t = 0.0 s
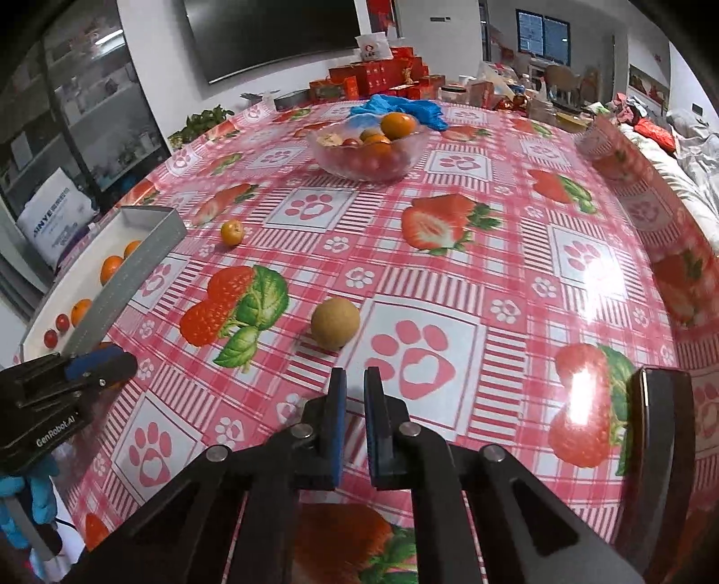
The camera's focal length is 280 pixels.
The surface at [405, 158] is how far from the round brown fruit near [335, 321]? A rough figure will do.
~0.18 metres
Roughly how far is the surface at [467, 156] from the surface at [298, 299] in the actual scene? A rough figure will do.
Close to 0.27 metres.
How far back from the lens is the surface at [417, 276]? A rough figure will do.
Maybe 0.18 metres.
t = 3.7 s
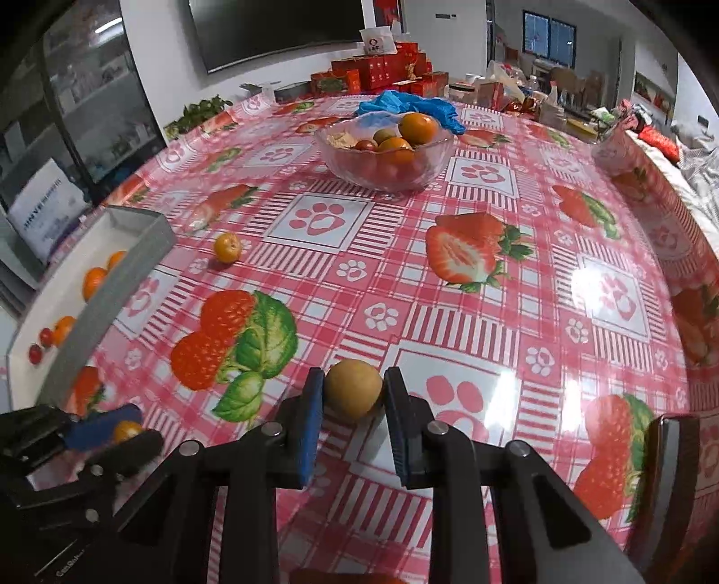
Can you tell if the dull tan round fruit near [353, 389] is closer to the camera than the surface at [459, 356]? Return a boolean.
true
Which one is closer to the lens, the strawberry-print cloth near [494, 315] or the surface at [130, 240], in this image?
the strawberry-print cloth near [494, 315]
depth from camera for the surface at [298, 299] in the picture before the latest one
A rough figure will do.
That's 0.18 metres.
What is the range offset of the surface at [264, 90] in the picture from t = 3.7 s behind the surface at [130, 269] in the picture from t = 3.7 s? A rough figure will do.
Close to 1.25 metres.
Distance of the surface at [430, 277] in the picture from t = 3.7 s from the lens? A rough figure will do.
The depth is 0.17 metres.
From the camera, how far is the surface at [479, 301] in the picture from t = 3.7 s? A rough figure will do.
The depth is 0.16 metres.
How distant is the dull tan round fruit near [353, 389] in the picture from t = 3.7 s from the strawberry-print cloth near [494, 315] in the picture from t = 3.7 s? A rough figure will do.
Roughly 0.10 metres.
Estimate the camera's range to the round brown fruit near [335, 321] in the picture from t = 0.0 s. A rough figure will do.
0.14 metres, roughly.
